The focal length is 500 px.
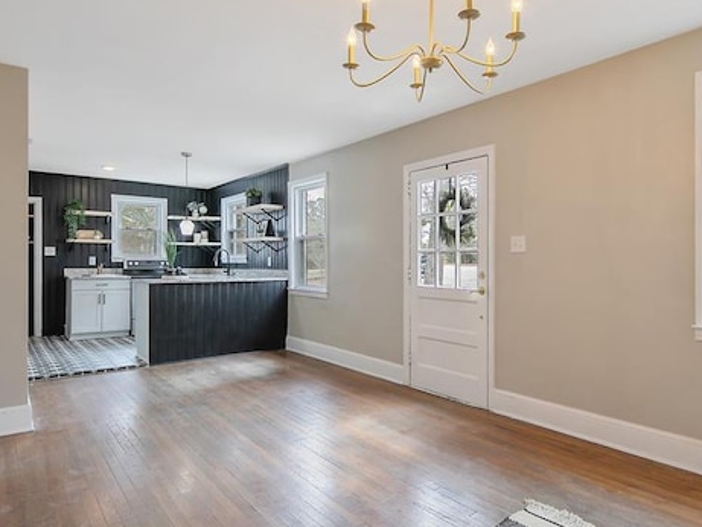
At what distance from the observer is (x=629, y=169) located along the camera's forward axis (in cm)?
296

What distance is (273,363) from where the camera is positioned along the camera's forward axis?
564 centimetres

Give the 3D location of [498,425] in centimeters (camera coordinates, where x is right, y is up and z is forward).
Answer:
(105, -115, 346)

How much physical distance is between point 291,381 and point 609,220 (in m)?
3.14

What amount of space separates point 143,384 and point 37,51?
9.39 ft

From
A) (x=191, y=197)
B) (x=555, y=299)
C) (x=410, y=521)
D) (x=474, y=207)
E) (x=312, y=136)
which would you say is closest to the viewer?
(x=410, y=521)

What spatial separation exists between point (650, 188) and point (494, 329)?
1.52m

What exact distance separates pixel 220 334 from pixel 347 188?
233 centimetres

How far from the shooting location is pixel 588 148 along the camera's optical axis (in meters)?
3.18

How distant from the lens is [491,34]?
112 inches

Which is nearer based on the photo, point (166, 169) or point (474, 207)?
point (474, 207)

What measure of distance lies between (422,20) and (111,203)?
272 inches

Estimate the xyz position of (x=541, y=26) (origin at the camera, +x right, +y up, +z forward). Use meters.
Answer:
(1.06, 1.31, 2.70)

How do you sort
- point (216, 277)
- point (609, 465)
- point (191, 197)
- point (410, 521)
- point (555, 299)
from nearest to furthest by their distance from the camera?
point (410, 521) → point (609, 465) → point (555, 299) → point (216, 277) → point (191, 197)

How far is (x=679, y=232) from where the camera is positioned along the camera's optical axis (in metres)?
2.72

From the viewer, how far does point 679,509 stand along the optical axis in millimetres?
2233

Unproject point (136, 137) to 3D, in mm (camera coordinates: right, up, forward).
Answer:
(-2265, 1332, 5478)

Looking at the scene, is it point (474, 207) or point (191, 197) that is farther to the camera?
point (191, 197)

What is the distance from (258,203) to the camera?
7.06 metres

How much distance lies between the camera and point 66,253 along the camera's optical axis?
7907 millimetres

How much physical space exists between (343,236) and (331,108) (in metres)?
1.67

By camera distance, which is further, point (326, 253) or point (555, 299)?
point (326, 253)

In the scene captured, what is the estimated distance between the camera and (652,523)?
83.8 inches
